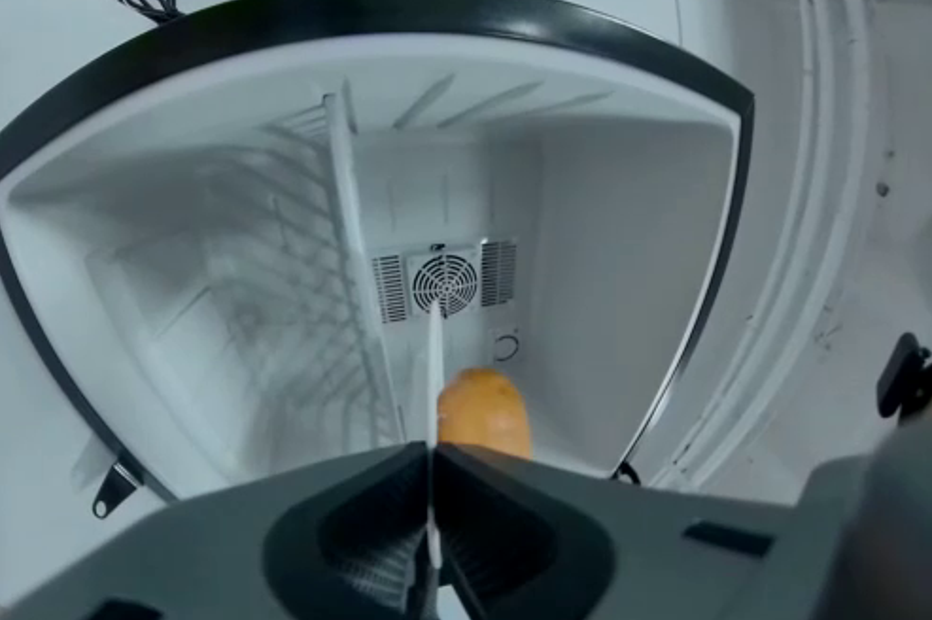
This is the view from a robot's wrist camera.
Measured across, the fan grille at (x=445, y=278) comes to 7.6 cm.
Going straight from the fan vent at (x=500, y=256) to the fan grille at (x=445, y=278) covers 7.5 cm.
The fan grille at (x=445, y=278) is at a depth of 33.1 cm.
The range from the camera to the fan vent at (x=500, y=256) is 34.2 cm.
